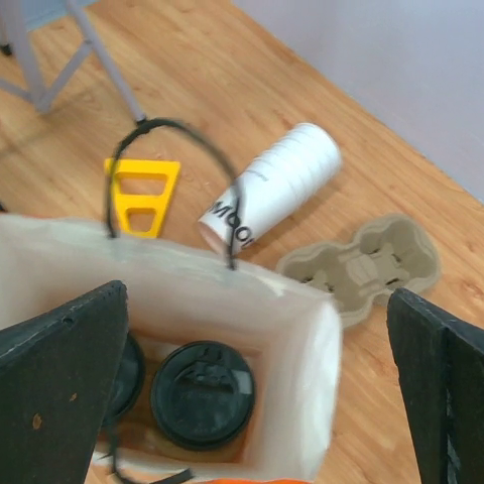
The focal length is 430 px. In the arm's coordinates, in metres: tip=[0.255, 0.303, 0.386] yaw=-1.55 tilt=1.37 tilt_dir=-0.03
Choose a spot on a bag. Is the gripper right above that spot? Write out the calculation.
Bag: pixel (18, 262)
Spot straight below the gripper: (200, 394)
Offset right in the picture ~ -0.130 m
Offset up in the picture ~ 0.063 m
Picture right, in the arm's axes = (cos(yaw), sin(yaw)) = (cos(-1.55), sin(-1.55)) = (0.021, -1.000)
Picture up, in the arm's axes = (-sin(yaw), cos(yaw)) = (1.000, 0.021)
Move = offset right * picture right + offset up * picture up = -0.130 * (0.021, -1.000) + 0.063 * (1.000, 0.021) = (0.060, 0.131) m
Goal = tip + move = (0.255, 0.303) + (0.060, 0.131) = (0.315, 0.434) m
Length of the move = sqrt(0.060**2 + 0.131**2) = 0.144 m
Lined up (within 0.02 m)? 0.144 >= 0.02, so no
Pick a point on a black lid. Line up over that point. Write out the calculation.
Black lid: pixel (202, 392)
Spot straight below the gripper: (200, 394)
Offset right in the picture ~ 0.001 m
Offset up in the picture ~ 0.001 m
Picture right, in the arm's axes = (cos(yaw), sin(yaw)) = (cos(-1.55), sin(-1.55)) = (0.021, -1.000)
Picture up, in the arm's axes = (-sin(yaw), cos(yaw)) = (1.000, 0.021)
Move = offset right * picture right + offset up * picture up = 0.001 * (0.021, -1.000) + 0.001 * (1.000, 0.021) = (0.001, -0.001) m
Goal = tip + move = (0.255, 0.303) + (0.001, -0.001) = (0.256, 0.302) m
Length of the move = sqrt(0.001**2 + (-0.001)**2) = 0.001 m
Lined up to begin with (within 0.02 m)? 0.001 < 0.02, so yes
